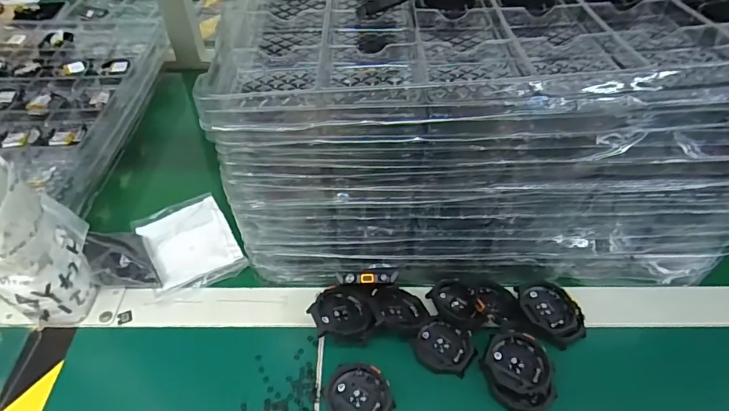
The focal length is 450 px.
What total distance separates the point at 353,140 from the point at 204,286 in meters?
0.211

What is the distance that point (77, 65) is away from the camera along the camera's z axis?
621mm

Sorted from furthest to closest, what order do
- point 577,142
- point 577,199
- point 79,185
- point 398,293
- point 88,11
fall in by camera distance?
point 88,11
point 79,185
point 398,293
point 577,199
point 577,142

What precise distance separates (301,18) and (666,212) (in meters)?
0.350

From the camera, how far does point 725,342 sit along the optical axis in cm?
40.3

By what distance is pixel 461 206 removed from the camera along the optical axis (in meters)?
0.375

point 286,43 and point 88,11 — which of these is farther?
point 88,11

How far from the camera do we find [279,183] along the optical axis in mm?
351

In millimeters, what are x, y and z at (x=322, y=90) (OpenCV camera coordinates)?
(-29, -81, 317)

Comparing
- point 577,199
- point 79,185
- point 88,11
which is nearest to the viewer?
point 577,199

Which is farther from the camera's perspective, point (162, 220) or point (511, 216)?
point (162, 220)

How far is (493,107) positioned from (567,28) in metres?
0.142

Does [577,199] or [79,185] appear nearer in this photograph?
[577,199]

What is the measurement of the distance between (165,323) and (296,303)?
4.61 inches

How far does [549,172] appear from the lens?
343 millimetres

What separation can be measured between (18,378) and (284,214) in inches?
9.82

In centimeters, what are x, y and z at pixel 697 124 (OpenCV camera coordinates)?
(23.5, -5.7, 31.7)

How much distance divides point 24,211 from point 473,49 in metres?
0.353

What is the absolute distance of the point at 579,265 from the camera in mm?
415

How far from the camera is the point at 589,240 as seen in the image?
391 millimetres

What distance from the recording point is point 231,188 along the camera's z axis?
35.0cm

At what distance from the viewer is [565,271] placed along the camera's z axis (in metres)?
0.423

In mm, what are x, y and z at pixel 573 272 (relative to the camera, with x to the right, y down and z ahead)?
(195, 63, 421)
